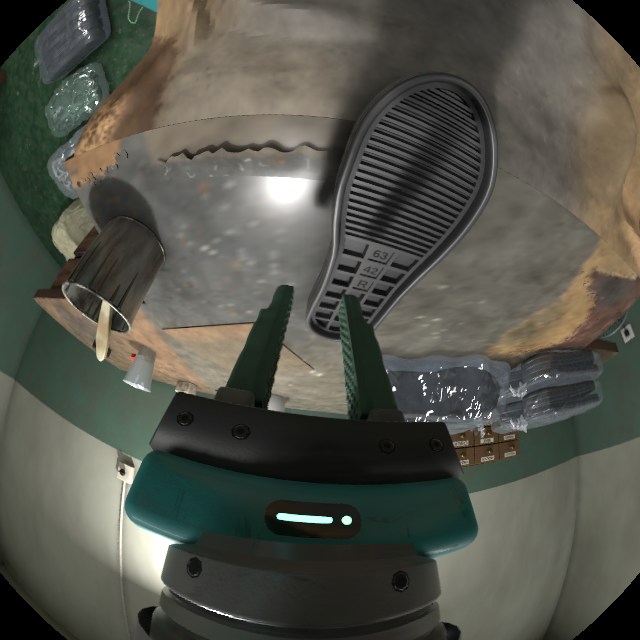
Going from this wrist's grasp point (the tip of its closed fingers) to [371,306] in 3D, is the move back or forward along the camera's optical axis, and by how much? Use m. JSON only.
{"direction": "forward", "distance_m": 0.082}

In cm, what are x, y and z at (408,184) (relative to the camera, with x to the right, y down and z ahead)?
(5.9, -9.0, 13.9)

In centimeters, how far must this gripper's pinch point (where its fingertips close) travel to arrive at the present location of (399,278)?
9.3

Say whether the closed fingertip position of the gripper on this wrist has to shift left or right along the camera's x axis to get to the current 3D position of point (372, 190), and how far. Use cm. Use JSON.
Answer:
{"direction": "right", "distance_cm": 3.7}

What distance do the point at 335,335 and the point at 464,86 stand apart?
27.3 centimetres

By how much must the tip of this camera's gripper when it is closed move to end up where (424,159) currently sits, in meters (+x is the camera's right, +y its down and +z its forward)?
(0.067, -0.087, -0.047)

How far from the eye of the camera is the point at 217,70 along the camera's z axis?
95 millimetres

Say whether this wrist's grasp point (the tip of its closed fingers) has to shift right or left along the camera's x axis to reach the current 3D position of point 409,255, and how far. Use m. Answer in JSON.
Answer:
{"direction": "right", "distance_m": 0.076}

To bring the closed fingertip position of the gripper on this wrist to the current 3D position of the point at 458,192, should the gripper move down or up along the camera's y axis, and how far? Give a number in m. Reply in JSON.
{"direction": "up", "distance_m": 0.076}

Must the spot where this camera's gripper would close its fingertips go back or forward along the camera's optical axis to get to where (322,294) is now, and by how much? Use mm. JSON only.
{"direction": "forward", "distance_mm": 58}

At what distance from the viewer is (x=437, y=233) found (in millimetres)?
166

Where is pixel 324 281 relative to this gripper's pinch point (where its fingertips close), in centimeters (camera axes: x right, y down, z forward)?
(0.6, -2.0, 4.3)

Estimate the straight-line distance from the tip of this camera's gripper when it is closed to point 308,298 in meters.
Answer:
0.102

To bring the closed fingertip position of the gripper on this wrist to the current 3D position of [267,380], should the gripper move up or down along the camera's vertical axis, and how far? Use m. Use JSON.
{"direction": "down", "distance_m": 0.035}

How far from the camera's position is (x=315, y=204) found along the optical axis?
17.5 centimetres

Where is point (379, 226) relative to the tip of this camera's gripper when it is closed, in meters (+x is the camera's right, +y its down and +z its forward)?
(0.046, -0.056, 0.001)

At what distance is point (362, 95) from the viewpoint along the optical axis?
0.348 feet

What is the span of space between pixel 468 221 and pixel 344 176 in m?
0.094

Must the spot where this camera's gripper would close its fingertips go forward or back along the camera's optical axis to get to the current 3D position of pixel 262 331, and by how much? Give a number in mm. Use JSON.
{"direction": "back", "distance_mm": 58}
